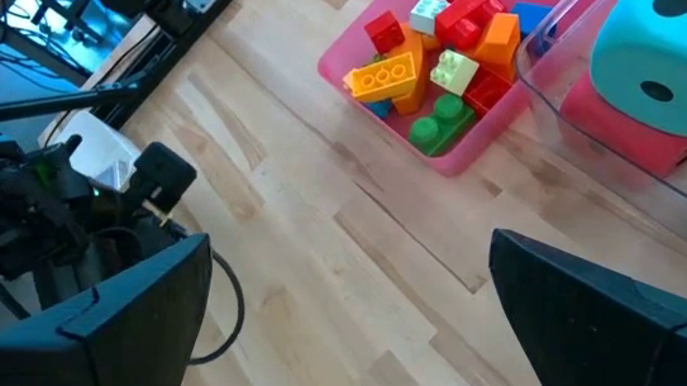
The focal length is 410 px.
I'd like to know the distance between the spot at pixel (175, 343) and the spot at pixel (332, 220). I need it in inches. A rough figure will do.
14 in

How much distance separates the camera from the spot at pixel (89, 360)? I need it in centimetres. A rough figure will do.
6 cm

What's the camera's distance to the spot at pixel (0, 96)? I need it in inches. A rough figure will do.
56 in

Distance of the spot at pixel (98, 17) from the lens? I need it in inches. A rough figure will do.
99 in

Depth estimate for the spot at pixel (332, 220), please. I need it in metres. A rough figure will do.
0.44 m

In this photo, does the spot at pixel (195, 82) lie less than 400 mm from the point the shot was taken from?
No

